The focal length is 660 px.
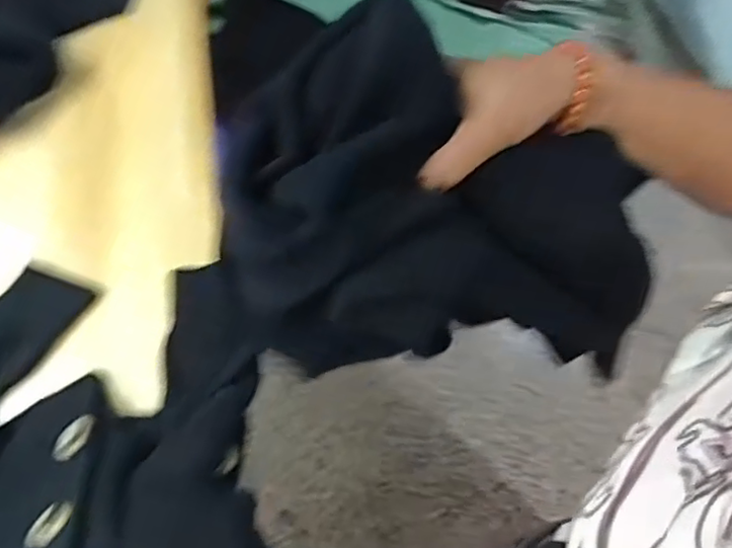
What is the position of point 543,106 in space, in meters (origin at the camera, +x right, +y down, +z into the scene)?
(0.104, -0.098, 0.384)

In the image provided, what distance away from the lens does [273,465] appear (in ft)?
4.035

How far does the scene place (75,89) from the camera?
2.518 ft

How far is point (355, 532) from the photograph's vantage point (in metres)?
1.165

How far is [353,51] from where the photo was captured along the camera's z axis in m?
0.391

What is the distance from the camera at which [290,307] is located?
38.5 centimetres

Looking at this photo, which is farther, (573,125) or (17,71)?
(17,71)

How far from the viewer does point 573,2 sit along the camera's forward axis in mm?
2127

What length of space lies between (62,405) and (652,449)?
0.441 meters

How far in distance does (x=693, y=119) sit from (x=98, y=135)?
58.2cm

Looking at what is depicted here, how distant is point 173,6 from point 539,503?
100.7 cm

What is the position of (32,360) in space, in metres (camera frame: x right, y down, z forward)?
(-0.287, 0.074, 0.572)

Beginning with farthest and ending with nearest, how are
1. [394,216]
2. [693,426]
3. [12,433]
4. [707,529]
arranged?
[12,433], [394,216], [693,426], [707,529]

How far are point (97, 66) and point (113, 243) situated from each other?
28.7cm

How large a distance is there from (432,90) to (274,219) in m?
0.118

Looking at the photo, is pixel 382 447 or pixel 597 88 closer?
pixel 597 88

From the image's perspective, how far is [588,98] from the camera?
0.391m

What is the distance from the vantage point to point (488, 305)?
0.373m

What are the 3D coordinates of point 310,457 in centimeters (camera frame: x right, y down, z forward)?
(-10.4, 34.4, 124.1)

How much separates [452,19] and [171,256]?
1748 millimetres

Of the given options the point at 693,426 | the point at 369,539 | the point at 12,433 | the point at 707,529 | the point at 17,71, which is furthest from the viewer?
the point at 369,539

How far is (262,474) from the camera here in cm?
121.8

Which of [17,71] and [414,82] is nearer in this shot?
[414,82]
